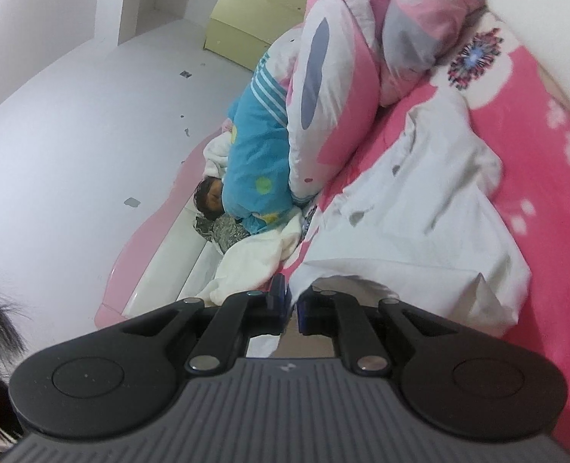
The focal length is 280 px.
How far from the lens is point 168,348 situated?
0.216 feet

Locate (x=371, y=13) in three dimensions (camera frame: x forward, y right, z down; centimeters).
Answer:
(44.6, 18.2, -45.5)

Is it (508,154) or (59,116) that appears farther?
(59,116)

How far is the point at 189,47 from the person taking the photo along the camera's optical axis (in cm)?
217.3

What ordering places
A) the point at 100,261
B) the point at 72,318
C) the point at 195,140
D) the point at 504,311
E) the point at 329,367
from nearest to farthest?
1. the point at 329,367
2. the point at 504,311
3. the point at 72,318
4. the point at 100,261
5. the point at 195,140

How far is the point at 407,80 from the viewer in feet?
1.577

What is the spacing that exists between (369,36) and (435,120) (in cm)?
28.3

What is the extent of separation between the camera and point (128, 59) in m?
1.795

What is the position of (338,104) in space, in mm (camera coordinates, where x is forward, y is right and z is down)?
(559, 115, -270)

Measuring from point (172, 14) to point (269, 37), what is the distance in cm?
137.8

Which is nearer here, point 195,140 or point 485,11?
point 485,11

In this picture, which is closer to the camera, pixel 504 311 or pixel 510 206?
pixel 504 311

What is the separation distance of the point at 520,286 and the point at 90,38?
3.053 m

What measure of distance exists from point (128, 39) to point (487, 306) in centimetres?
293.4

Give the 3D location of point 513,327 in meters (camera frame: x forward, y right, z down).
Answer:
(0.132, 0.147, 0.066)

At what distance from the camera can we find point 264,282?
2.649ft

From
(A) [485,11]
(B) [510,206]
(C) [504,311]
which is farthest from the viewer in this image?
(A) [485,11]

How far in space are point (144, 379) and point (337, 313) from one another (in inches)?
2.34

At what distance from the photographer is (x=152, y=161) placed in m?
1.559

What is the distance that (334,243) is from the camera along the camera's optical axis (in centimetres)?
49.6

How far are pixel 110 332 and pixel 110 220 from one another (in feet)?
5.001

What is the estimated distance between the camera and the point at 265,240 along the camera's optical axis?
0.885m

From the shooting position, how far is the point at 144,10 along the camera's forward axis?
207.0 cm
